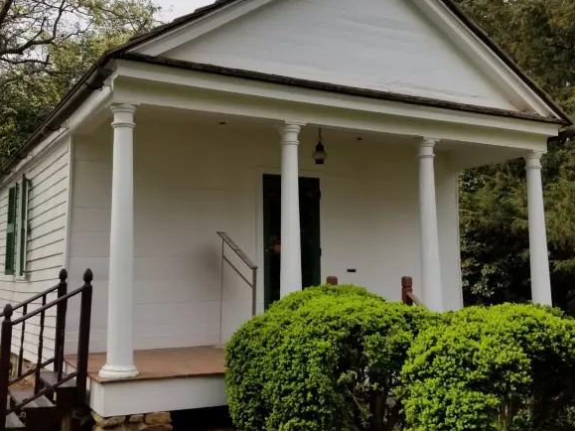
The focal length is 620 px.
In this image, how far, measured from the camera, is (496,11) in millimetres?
15482

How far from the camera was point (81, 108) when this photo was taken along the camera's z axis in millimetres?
6699

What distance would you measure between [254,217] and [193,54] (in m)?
2.46

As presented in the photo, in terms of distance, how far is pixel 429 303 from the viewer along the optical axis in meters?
7.68

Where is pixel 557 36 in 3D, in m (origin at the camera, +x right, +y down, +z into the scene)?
(6.40, -4.25, 14.62)

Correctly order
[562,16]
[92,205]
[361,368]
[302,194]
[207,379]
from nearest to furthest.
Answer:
1. [361,368]
2. [207,379]
3. [92,205]
4. [302,194]
5. [562,16]

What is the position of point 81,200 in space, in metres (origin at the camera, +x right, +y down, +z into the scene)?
(-2.39, -0.18, 7.16)

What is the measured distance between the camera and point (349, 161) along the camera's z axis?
8.98 meters

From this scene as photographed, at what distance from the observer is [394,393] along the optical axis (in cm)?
440

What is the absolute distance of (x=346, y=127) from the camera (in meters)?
7.20

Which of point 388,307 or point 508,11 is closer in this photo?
point 388,307

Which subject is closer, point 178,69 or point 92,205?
point 178,69

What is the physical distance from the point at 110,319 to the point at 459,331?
10.2 ft

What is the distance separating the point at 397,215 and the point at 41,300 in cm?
522

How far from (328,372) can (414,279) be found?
5.25m

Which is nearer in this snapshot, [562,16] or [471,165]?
[471,165]

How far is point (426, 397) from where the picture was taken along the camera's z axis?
150 inches

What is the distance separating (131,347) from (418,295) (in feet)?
16.8

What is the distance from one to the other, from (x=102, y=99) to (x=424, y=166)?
4.04m

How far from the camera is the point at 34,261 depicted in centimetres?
872

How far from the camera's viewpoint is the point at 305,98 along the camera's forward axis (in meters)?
6.74

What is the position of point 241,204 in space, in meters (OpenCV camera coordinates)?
(-0.60, -0.15, 8.06)

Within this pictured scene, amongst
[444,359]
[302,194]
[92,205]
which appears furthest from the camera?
[302,194]
